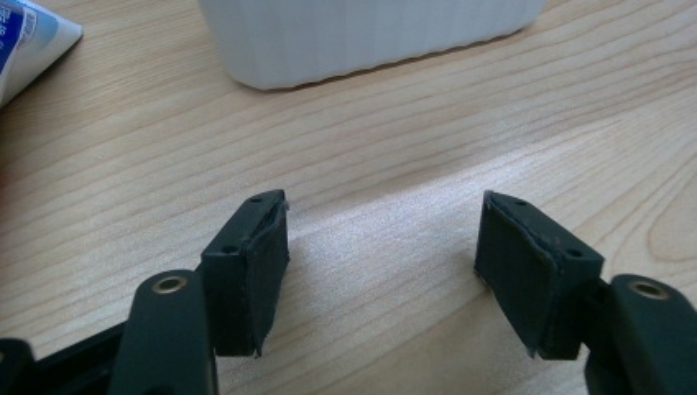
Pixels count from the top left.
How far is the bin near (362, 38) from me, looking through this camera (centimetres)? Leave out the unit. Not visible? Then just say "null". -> 13.0
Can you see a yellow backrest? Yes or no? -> no
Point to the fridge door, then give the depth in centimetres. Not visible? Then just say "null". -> null
